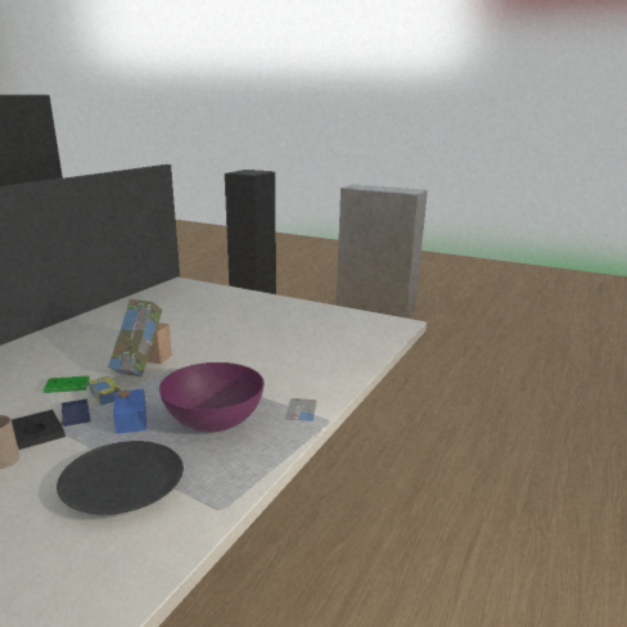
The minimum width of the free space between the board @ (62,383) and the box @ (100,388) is 17 mm.
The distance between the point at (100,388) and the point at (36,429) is 148 mm.
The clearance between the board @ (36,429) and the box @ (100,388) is 86 mm.
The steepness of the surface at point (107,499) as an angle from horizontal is 0°.
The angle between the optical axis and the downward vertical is 70°.
